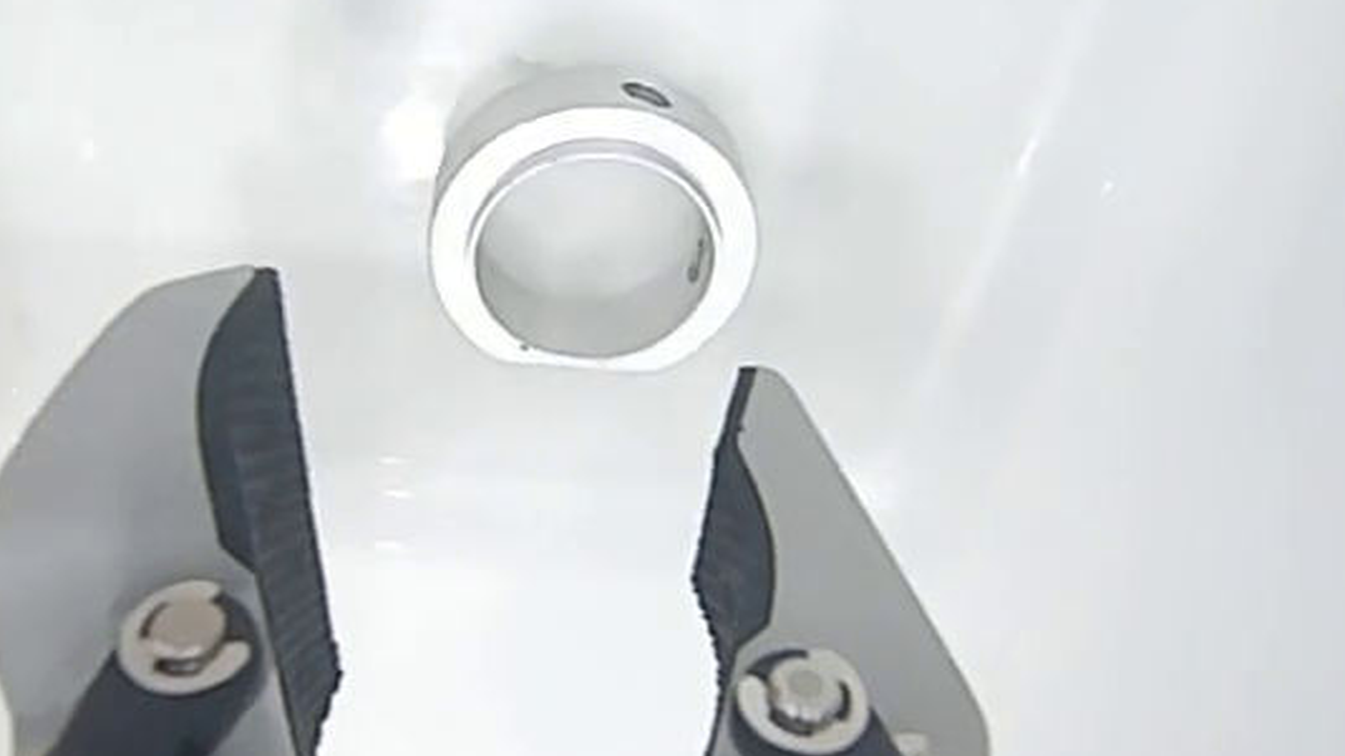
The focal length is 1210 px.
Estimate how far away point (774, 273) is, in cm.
19.8
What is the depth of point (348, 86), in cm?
17.6
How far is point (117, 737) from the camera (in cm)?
8.3
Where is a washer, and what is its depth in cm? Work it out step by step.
Position in the image: (598, 225)
Opposite edges: (431, 217), (754, 217)
Apparent size = 754 - 431 = 323 px
Actual size: about 4.7 cm
Depth = focal length * actual size / apparent size = 1210 * 4.7 / 323 = 17.6 cm
